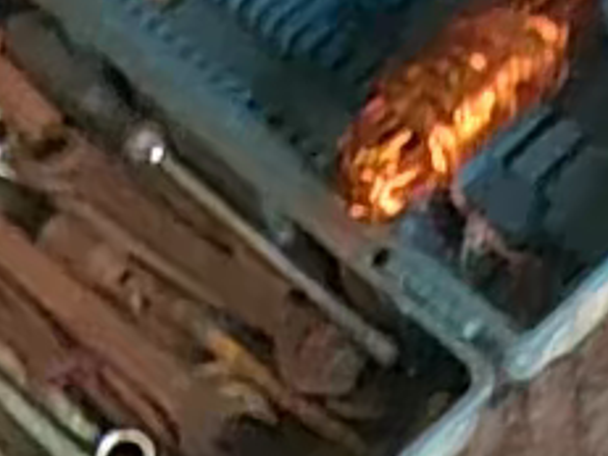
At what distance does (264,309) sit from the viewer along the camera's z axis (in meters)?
0.761

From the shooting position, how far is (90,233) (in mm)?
795

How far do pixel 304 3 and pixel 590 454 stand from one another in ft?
0.945

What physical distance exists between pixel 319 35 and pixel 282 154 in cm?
7.9

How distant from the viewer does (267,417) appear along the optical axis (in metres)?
0.744

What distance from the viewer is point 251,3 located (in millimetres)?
845

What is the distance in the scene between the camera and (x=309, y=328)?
0.753m

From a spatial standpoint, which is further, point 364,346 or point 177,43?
point 177,43

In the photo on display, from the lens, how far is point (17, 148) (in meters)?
0.840

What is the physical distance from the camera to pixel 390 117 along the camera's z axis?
0.714 m

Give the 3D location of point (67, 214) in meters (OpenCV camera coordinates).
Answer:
(-0.118, -0.007, 0.800)

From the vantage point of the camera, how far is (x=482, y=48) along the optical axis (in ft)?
2.413

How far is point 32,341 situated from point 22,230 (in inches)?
2.33

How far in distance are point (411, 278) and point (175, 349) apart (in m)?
0.137

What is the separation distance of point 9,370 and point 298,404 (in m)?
0.142

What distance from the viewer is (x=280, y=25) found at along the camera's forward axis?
0.835m

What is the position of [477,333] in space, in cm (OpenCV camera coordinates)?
(7.6, 4.6, 68.3)

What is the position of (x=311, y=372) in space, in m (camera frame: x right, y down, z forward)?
(0.004, 0.069, 0.745)

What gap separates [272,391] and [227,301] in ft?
0.169
